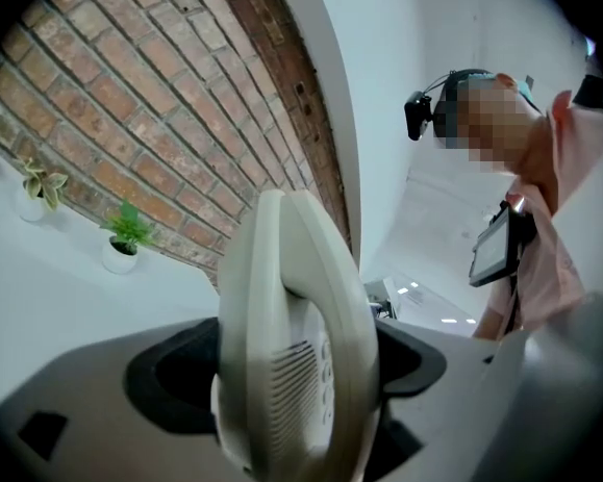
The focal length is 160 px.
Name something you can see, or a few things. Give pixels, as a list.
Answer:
- telephone (292, 364)

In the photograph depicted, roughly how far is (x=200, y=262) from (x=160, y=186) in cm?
24.1

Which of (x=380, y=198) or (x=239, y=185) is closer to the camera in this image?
(x=239, y=185)

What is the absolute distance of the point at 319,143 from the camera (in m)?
0.558

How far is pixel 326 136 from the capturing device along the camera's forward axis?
1.862 ft

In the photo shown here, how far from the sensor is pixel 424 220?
2626mm

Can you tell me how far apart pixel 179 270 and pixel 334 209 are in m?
0.815

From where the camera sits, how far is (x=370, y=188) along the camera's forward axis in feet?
2.698

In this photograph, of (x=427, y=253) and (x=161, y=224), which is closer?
(x=161, y=224)

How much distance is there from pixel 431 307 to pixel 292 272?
4476 mm

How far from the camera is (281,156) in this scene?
465mm

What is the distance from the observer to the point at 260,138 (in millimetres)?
382

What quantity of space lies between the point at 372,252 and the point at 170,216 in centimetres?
231.1

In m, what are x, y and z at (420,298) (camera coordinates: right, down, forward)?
(2.729, 1.294, 3.040)

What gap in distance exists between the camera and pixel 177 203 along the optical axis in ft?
0.976

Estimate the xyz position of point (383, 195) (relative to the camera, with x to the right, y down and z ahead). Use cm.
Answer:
(65.0, -36.1, 115.1)

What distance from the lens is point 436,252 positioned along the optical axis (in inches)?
102.19

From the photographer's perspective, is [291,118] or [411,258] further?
[411,258]
